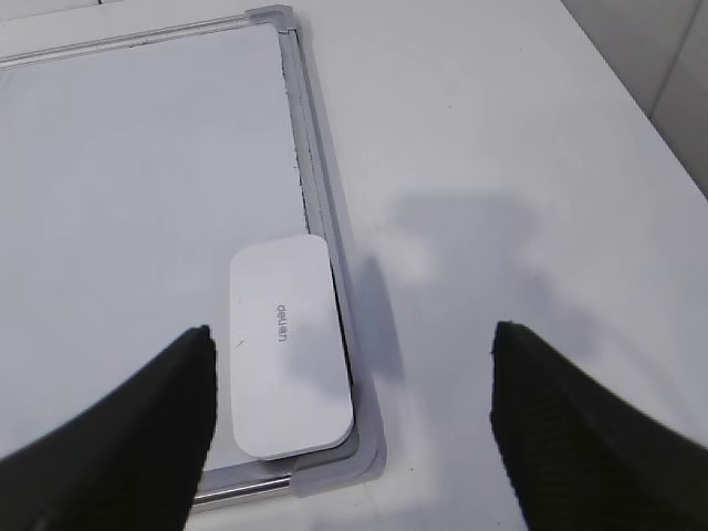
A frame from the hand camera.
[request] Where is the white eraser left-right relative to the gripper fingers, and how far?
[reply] Left 3.3cm
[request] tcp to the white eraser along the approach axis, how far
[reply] 14.6cm
